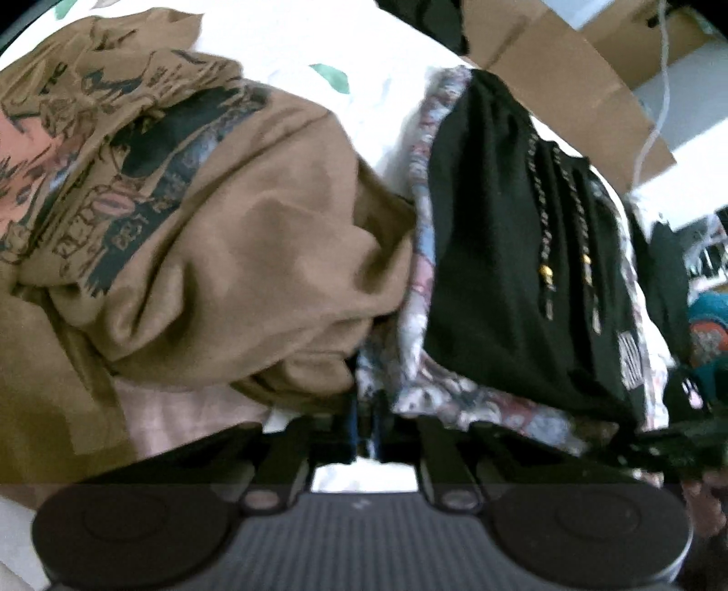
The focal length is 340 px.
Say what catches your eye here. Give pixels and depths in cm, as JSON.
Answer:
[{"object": "brown shirt", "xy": [218, 255], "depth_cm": 12.6}, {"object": "black shorts", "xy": [509, 255], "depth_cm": 27.5}, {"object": "white bedsheet", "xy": [290, 42], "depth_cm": 25.3}]

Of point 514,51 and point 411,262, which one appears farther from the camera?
point 514,51

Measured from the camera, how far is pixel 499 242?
267mm

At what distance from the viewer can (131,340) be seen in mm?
107

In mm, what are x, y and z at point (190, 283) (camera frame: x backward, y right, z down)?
(-118, -67, -14)

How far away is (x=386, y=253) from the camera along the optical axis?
190 mm

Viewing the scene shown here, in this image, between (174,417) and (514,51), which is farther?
(514,51)

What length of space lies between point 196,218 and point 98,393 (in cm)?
9.1

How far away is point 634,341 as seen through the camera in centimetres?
38.3

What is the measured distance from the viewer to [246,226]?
0.140 meters

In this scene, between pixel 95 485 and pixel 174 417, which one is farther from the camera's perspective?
pixel 174 417

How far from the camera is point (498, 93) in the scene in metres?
0.360

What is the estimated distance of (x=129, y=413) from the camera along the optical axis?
0.132 m

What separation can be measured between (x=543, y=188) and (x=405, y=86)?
8.16 inches

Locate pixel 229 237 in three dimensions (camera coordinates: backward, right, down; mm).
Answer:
(-132, -57, -35)

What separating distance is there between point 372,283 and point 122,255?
0.116 metres

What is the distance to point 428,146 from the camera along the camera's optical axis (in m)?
0.260

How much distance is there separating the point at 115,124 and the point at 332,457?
16.7 cm
